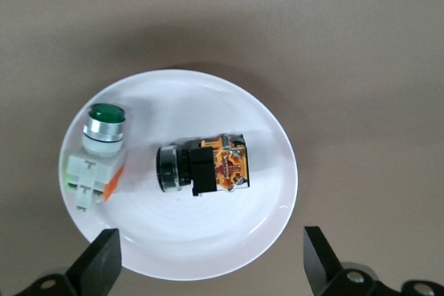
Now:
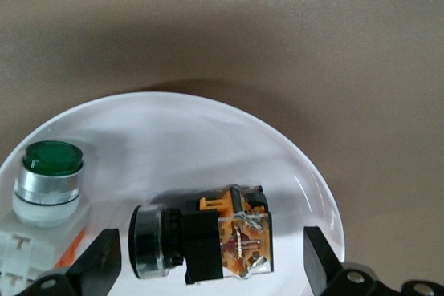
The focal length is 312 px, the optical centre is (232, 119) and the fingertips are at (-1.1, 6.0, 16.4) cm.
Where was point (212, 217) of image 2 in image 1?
[209, 150]
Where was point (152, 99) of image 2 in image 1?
[170, 75]
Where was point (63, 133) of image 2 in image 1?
[112, 99]
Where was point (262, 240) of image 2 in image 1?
[242, 165]
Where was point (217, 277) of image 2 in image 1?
[213, 190]
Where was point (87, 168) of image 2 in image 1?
[127, 121]
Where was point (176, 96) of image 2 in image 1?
[186, 72]
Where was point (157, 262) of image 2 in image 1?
[175, 180]
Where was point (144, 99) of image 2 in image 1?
[164, 74]
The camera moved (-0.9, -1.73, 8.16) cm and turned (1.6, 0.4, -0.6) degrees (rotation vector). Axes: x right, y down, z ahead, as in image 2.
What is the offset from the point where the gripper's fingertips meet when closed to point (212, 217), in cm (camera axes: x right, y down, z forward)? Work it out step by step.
In image 1: (209, 150)
Lens distortion: small
Without the rotation = (209, 150) rotated by (-1.6, -0.4, 0.6) degrees = (206, 159)
Disparity in y = 159 - 217 = -58 px
Pixels from centre = 159 - 119 = 40 px
Depth = (focal length * move down - pixels from centre * move ahead) / disparity = (312 * (-1.73) - 40 * 8.16) / (-58) = (-539.76 - 326.4) / (-58) = -866.16 / (-58) = 14.9 cm
Right of the camera = (x - centre x) * depth / focal length = (212 - 232) * 14.9 / 312 = -1.0 cm
Down from the camera = (y - centre y) * depth / focal length = (217 - 119) * 14.9 / 312 = 4.7 cm
Offset = (right, down, depth) - fingertips = (-1.0, 4.7, 14.9) - (-1.1, 6.0, 16.4) = (0.1, -1.3, -1.5) cm
Between the fingers? maybe
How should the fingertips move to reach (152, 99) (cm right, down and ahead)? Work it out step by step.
In image 1: (170, 75)
Lens distortion: small
Without the rotation = (170, 75) rotated by (-1.6, -0.4, 0.6) degrees = (168, 83)
Disparity in x = 168 - 152 = 16 px
Pixels from centre = 168 - 232 = -64 px
Depth = (focal length * move right - pixels from centre * move ahead) / disparity = (312 * (-0.9) - (-64) * 8.16) / 16 = (-280.8 - (-522.24)) / 16 = 241.44 / 16 = 15.1 cm
Right of the camera = (x - centre x) * depth / focal length = (152 - 232) * 15.1 / 312 = -3.9 cm
Down from the camera = (y - centre y) * depth / focal length = (99 - 119) * 15.1 / 312 = -1.0 cm
Offset = (right, down, depth) - fingertips = (-3.9, -1.0, 15.1) - (-1.1, 6.0, 16.4) = (-2.8, -7.0, -1.3) cm
Between the fingers? no
